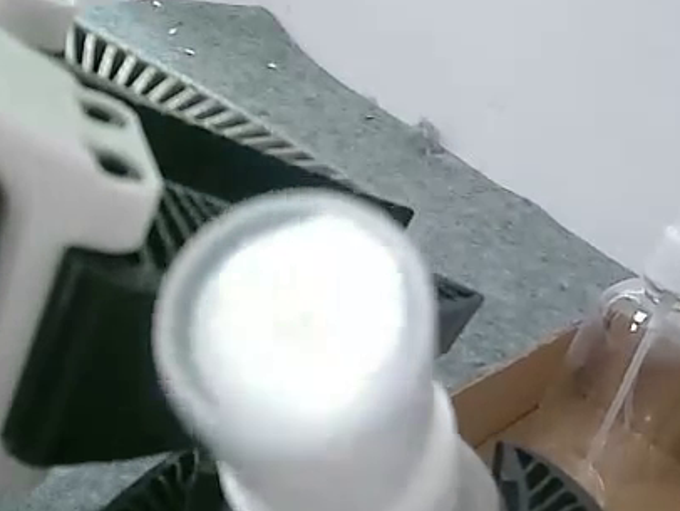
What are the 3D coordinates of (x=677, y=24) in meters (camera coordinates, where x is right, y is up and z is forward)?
(0.205, 0.140, 0.469)

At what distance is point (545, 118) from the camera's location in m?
0.544

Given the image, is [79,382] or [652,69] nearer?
[79,382]

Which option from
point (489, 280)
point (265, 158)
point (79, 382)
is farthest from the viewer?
point (489, 280)

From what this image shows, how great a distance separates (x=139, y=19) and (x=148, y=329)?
25.81 inches

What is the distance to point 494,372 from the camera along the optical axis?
291mm

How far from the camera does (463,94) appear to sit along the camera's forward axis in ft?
1.941

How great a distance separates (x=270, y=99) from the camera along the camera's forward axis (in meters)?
0.602

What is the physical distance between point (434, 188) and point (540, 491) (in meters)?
0.445

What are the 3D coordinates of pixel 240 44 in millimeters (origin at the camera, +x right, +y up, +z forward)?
(-88, 186, 683)

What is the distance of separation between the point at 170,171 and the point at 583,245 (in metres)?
0.457

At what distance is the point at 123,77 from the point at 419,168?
458mm

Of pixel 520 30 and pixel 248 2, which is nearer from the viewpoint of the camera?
pixel 520 30

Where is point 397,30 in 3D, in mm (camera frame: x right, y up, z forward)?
(47, 182, 628)

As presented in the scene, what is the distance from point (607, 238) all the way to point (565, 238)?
0.092 feet

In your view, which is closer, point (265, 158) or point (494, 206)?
point (265, 158)

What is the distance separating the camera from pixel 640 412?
0.285 meters

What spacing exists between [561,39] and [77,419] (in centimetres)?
51.0

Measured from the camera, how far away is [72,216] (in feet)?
0.238

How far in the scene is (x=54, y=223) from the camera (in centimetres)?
7.2

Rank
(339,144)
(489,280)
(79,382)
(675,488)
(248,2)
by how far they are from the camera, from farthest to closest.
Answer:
1. (248,2)
2. (339,144)
3. (489,280)
4. (675,488)
5. (79,382)

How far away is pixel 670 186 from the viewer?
1.600 ft

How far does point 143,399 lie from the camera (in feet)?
0.261
